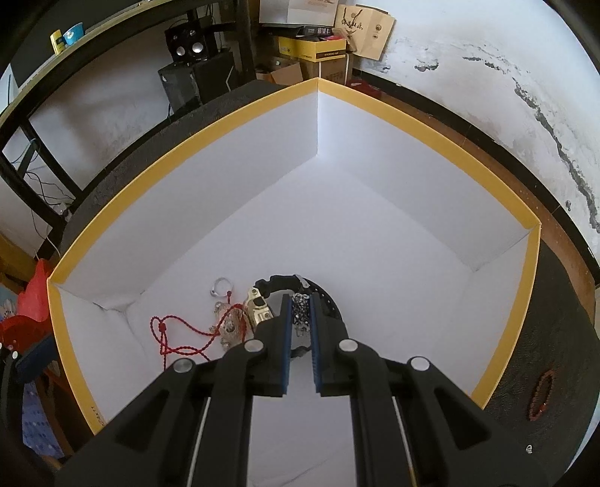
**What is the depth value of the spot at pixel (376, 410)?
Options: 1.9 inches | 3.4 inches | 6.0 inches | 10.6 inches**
1.9 inches

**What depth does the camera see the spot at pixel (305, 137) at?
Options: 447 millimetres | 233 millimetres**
233 millimetres

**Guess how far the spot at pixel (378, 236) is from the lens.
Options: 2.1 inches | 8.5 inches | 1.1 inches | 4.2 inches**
8.5 inches

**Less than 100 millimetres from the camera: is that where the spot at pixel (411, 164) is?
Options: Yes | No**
No

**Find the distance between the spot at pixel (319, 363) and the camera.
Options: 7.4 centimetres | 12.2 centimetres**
7.4 centimetres

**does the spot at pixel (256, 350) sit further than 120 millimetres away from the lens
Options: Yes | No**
No

